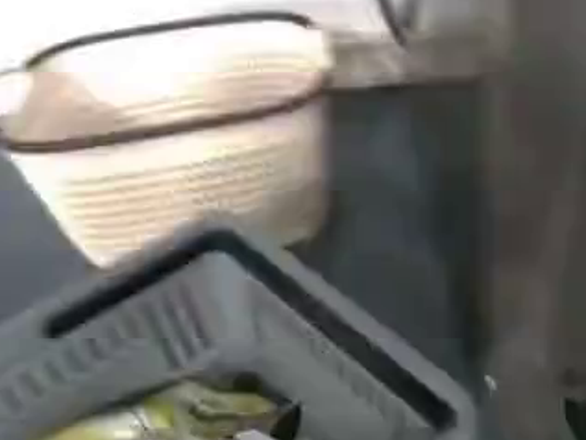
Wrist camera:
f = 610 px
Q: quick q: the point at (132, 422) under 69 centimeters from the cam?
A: Yes.
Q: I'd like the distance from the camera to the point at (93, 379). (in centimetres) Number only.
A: 55.5
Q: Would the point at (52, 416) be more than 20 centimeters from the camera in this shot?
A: Yes.
